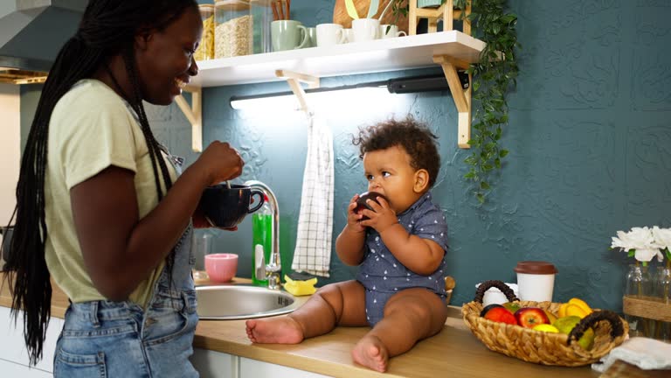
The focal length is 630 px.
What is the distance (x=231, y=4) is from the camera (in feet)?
6.32

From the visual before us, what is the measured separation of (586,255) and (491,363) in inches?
19.5

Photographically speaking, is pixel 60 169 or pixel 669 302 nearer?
pixel 60 169

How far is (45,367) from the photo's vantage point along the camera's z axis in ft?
5.46

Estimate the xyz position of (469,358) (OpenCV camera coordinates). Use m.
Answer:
(0.26, 0.33, 1.23)

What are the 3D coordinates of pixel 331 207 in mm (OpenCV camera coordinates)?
(-12, 57, 1910)

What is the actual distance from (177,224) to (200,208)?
299 mm

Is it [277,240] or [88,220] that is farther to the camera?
[277,240]

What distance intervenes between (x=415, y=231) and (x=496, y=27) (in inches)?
21.0

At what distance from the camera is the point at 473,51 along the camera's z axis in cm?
152

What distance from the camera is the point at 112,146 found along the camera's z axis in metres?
0.90

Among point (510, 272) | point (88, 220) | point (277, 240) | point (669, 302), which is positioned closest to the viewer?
point (88, 220)

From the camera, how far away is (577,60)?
1535 mm

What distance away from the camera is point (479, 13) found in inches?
60.1

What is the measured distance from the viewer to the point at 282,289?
1919mm

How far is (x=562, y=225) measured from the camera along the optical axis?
1562 millimetres

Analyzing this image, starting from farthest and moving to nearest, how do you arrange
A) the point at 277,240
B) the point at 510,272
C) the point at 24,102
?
the point at 24,102 > the point at 277,240 > the point at 510,272

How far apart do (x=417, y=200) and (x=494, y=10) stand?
502mm

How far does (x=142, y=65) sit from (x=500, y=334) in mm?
792

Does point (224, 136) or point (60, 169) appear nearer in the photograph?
point (60, 169)

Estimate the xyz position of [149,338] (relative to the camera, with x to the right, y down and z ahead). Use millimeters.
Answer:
(-313, 251, 1065)

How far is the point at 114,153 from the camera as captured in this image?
899mm

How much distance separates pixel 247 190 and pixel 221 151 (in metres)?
0.22
